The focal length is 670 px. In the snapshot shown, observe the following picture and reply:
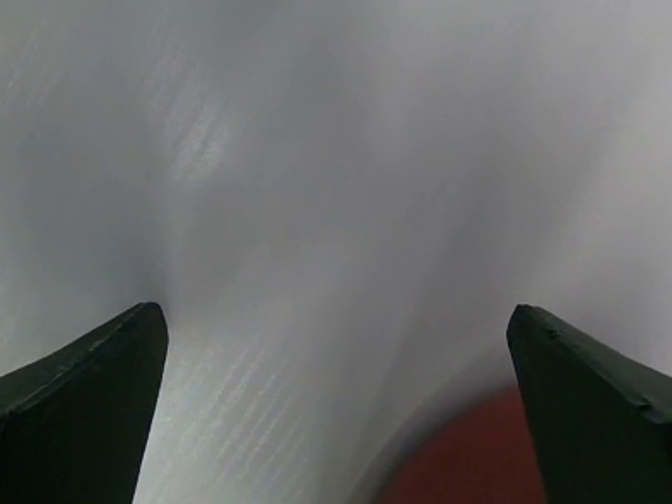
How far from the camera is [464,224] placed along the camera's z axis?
0.588 ft

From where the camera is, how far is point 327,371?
17.7 cm

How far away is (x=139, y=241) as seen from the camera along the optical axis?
14.5cm

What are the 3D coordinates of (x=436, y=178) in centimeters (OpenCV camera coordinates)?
(2.6, -1.9, 17.1)

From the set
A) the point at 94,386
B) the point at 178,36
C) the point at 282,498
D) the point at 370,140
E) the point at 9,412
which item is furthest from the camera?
the point at 282,498

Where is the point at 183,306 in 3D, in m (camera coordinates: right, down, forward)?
(-0.035, 0.012, 0.154)

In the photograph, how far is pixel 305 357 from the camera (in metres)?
0.173

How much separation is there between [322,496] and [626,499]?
0.114 m

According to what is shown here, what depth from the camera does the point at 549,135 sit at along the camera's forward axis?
0.181m

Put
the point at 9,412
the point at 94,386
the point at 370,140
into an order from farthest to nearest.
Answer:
the point at 370,140
the point at 94,386
the point at 9,412

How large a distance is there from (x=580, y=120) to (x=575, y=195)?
0.022m

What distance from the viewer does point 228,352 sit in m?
0.163

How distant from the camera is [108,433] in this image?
11.7cm

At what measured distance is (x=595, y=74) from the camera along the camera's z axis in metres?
0.180

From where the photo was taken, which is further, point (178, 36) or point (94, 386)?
point (178, 36)

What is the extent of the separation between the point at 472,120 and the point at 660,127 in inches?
2.72

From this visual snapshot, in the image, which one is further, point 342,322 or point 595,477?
point 342,322

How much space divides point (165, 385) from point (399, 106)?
0.284 feet

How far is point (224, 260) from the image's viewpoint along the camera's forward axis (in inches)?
6.09

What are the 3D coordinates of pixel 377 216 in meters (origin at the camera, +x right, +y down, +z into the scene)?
(0.010, -0.009, 0.167)

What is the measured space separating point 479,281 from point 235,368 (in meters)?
0.072

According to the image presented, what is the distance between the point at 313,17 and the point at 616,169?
4.17 inches

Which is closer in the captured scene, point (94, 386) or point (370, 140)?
point (94, 386)
